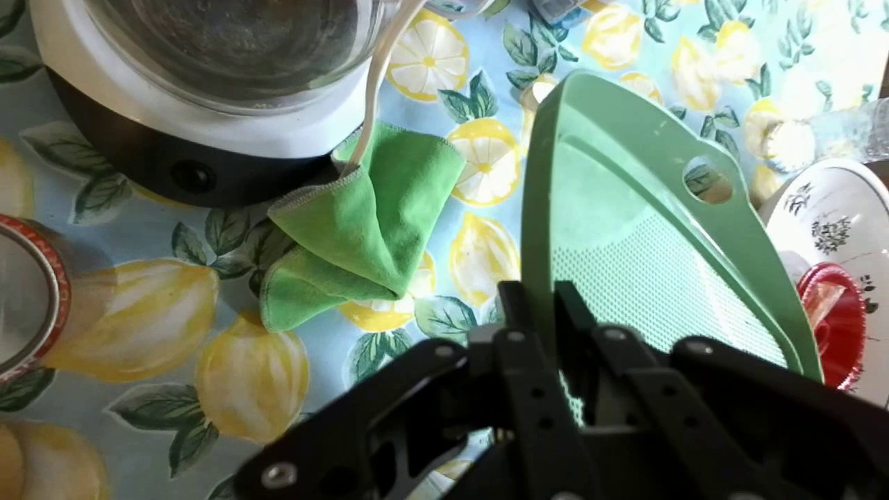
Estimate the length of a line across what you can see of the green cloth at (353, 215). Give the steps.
True size: about 14.9 cm
Endpoints: (306, 319), (394, 126)
Size in pixels = sqrt((394 - 306)^2 + (319 - 126)^2) = 212 px
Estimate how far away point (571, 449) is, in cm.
8.1
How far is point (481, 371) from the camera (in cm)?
12.2
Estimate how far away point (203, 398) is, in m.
0.314
